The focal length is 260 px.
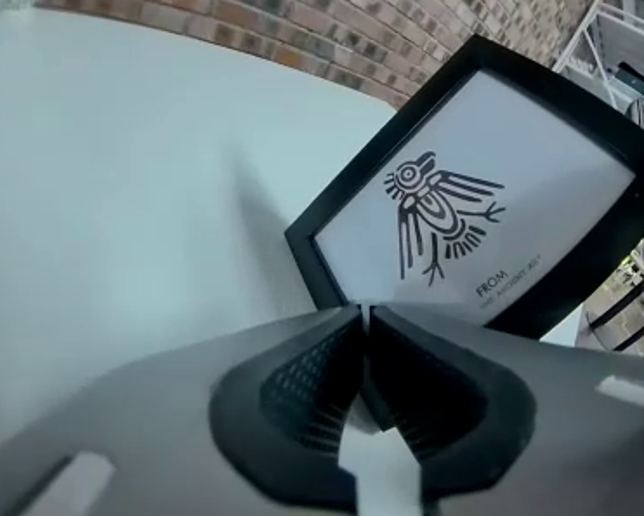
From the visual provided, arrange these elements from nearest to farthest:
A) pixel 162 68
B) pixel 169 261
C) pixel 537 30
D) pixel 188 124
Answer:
pixel 169 261
pixel 188 124
pixel 162 68
pixel 537 30

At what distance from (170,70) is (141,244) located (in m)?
0.230

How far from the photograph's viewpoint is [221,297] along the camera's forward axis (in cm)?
13.4

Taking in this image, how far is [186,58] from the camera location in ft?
0.868

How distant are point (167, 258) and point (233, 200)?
57 millimetres

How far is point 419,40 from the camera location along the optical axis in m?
0.653

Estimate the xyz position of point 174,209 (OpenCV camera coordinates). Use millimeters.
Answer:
(-86, -24, 145)

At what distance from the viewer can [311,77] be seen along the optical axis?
17.31 inches

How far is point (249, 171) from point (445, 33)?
38.98 inches

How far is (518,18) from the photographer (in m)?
0.633

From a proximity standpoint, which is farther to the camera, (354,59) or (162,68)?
(354,59)

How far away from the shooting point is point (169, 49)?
0.851ft

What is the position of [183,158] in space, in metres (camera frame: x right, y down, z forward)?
(-0.099, -0.063, 0.167)

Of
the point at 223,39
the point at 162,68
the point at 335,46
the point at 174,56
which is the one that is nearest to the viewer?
the point at 162,68

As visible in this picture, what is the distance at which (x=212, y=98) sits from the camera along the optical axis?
23.0 centimetres

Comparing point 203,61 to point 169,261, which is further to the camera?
point 203,61

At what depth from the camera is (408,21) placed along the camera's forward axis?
1.912 ft

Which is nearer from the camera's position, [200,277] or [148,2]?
[200,277]

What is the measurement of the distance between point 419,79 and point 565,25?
1.151 meters

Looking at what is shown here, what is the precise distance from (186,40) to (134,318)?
42.4 centimetres

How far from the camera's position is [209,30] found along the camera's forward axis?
1.547 ft

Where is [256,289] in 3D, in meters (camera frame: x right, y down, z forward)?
(-0.035, 0.017, 0.145)

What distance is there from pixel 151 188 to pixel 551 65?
2011 millimetres
